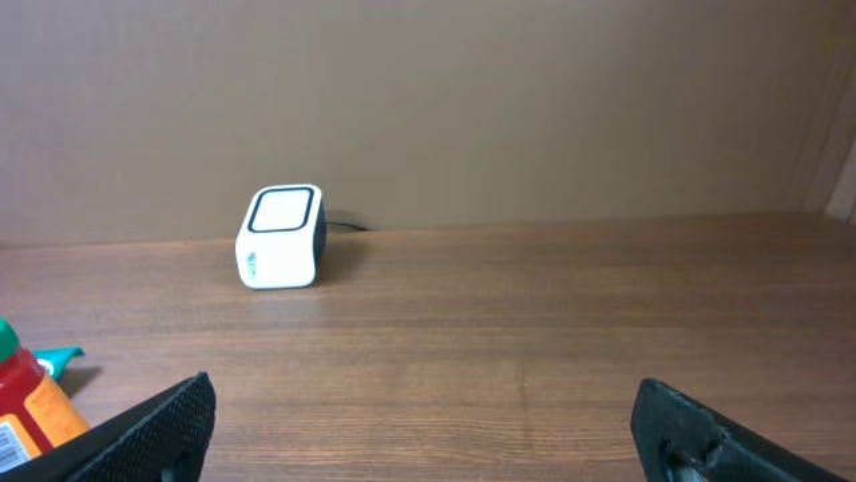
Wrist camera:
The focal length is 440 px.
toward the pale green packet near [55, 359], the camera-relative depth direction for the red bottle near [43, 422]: farther
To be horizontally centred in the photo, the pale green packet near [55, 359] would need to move right.
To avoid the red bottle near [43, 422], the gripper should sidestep right.
